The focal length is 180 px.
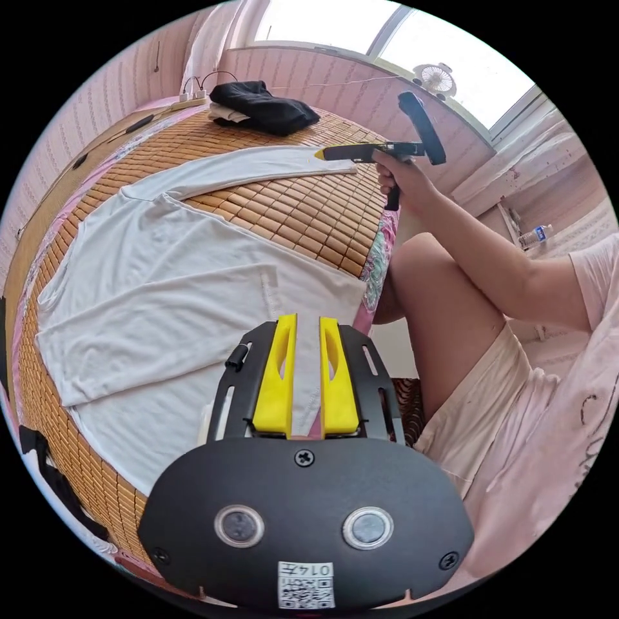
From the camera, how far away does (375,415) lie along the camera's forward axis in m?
0.063

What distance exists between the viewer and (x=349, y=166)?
0.426 meters

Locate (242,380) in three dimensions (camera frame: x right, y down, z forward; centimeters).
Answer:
(-3.1, 2.9, 7.5)

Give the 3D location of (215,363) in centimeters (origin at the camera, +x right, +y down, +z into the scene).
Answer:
(-13.6, 6.8, 22.9)

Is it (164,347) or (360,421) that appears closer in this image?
(360,421)

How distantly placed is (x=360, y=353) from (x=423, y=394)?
1.089 ft

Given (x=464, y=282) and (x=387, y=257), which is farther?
(x=387, y=257)

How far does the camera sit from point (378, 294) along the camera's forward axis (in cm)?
37.4

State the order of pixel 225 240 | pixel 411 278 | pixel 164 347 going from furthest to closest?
pixel 411 278 → pixel 225 240 → pixel 164 347

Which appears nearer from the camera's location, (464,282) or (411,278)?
(464,282)

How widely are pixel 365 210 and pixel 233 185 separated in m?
0.306

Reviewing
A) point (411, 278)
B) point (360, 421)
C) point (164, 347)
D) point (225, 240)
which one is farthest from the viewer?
point (411, 278)

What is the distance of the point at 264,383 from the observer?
2.97 inches

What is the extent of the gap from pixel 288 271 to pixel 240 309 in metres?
0.097

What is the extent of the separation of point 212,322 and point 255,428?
21.8 cm

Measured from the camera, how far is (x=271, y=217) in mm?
314

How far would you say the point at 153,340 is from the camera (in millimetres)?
208

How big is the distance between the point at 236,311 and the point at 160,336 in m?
0.127

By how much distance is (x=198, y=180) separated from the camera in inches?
11.38

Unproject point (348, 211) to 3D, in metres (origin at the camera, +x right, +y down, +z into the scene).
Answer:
(0.083, -0.234, 0.368)

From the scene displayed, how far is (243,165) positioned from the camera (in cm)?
33.4

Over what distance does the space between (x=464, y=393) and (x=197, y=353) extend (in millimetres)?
402

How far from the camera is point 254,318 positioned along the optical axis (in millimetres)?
256
